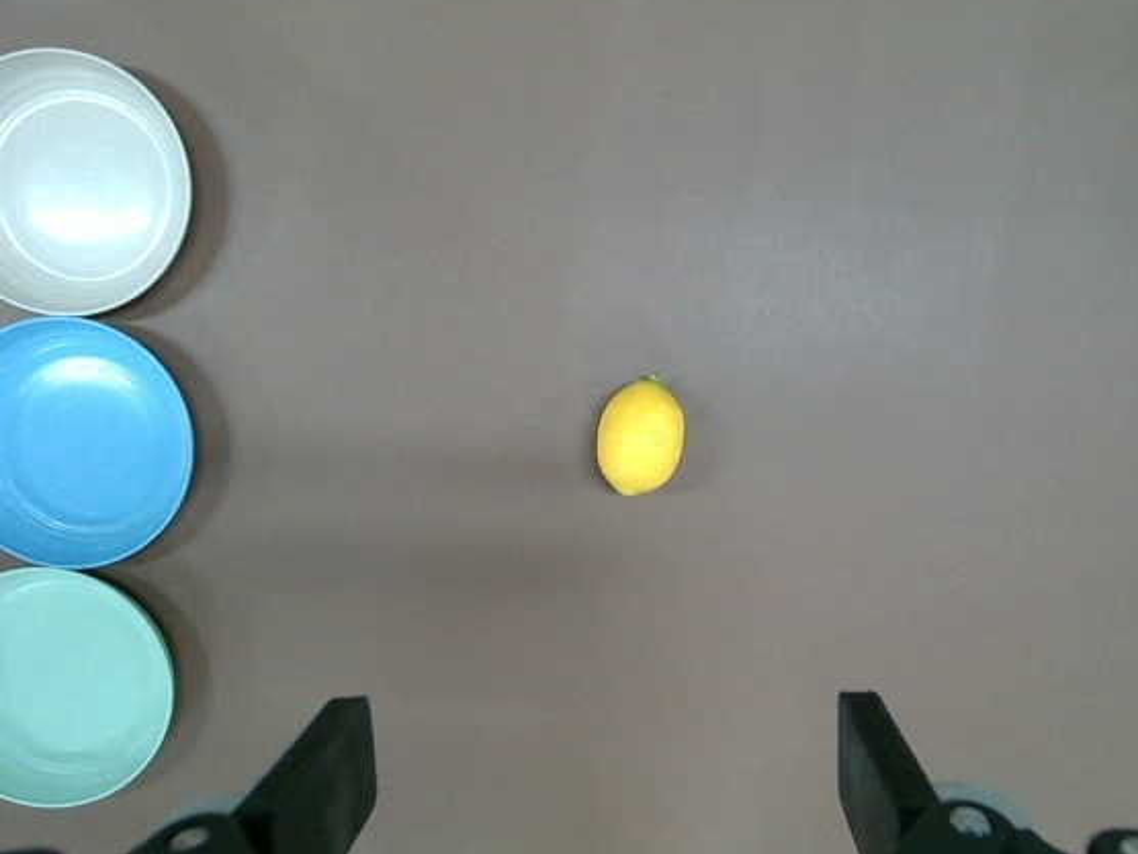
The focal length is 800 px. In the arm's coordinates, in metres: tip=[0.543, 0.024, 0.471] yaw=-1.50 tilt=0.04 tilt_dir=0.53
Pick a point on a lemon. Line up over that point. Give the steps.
Lemon: pixel (639, 435)
Where the gripper would land: (651, 456)
Offset right in the picture ≈ -0.008 m
Offset up in the picture ≈ 0.016 m
Picture right, in the arm's axes = (cos(yaw), sin(yaw)) = (cos(-1.50), sin(-1.50)) = (0.071, -0.997)
Picture up, in the arm's axes = (-sin(yaw), cos(yaw)) = (0.997, 0.071)
Move = offset right × picture right + offset up × picture up = -0.008 × (0.071, -0.997) + 0.016 × (0.997, 0.071) = (0.015, 0.009) m
New position = tip + move = (0.543, 0.024) + (0.015, 0.009) = (0.558, 0.033) m
Distance to move = √(0.015² + 0.009²) = 0.017 m
Lined up before the move (within 0.02 m)? 0.017 < 0.02, so yes
